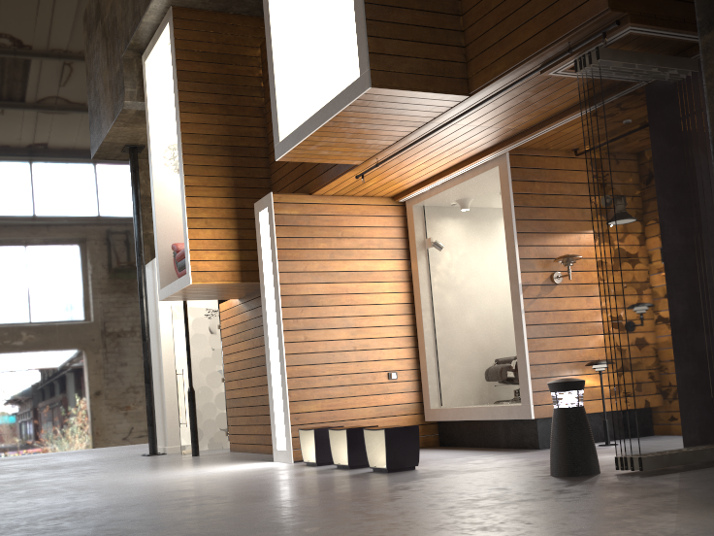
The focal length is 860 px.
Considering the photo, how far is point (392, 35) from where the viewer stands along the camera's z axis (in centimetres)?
703

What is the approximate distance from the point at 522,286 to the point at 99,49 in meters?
8.53

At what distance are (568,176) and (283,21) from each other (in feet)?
10.9

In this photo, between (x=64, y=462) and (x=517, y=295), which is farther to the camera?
(x=64, y=462)

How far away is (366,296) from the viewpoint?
10221 millimetres

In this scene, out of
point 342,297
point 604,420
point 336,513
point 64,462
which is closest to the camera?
point 336,513

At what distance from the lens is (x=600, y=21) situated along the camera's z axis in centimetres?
604

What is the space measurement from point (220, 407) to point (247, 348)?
7.48 ft

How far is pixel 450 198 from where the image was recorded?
1032 centimetres

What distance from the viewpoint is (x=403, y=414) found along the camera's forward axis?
1017 cm

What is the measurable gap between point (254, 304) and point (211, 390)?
264cm

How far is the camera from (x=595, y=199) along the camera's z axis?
20.6ft

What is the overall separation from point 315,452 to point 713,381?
157 inches

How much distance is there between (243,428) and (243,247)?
2965 mm

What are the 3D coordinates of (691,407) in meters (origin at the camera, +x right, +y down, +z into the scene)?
(2.36, 0.99, 6.14)

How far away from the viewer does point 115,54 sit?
41.8 feet

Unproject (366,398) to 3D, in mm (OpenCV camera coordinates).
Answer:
(109, 1528, 9992)

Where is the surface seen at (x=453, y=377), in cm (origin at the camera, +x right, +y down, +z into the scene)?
(116, 132, 1037)

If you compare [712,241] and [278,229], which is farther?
[278,229]

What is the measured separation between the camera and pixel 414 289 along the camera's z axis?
412 inches

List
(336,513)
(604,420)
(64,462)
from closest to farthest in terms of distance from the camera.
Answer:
1. (336,513)
2. (604,420)
3. (64,462)

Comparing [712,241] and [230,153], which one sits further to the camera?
[230,153]

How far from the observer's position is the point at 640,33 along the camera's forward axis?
6.14 m
